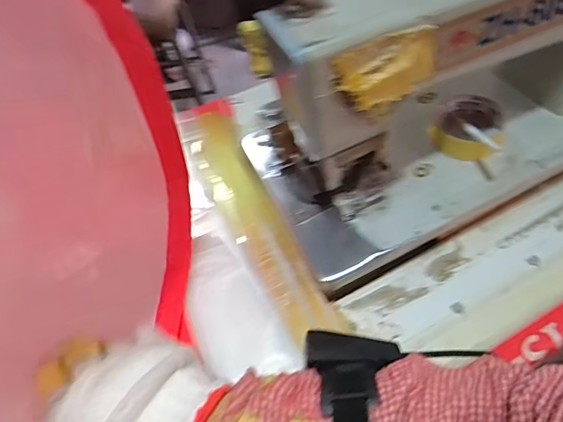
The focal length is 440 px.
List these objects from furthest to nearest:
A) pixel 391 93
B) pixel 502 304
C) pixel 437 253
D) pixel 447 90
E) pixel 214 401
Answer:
1. pixel 447 90
2. pixel 437 253
3. pixel 502 304
4. pixel 391 93
5. pixel 214 401

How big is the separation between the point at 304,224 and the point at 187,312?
0.455ft

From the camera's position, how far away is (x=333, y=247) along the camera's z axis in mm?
447

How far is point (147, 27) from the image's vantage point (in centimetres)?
149.6

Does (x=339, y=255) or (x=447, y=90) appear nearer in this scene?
(x=339, y=255)

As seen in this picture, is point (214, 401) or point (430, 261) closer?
point (214, 401)

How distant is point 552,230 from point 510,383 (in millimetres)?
288

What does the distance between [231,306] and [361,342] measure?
151 mm

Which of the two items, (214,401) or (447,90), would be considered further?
(447,90)

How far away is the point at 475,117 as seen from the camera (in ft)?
1.668

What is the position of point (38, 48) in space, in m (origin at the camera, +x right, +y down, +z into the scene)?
(-0.156, -0.107, 0.306)

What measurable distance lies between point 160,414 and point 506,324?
0.313 m

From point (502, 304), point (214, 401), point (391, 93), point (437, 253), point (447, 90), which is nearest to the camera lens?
point (214, 401)

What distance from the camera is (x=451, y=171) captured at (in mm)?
468

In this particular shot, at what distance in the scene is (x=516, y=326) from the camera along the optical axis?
16.09 inches

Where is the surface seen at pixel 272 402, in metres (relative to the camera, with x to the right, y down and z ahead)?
(-0.003, 0.107, 0.262)

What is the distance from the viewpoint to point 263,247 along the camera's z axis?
0.480 m

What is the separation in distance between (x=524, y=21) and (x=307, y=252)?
0.986ft

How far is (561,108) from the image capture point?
480 mm

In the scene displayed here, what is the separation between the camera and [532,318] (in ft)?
1.343

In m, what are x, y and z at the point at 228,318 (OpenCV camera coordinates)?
(-0.047, 0.099, 0.436)

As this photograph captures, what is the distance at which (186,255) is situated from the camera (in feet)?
1.571

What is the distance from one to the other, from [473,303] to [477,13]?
275mm
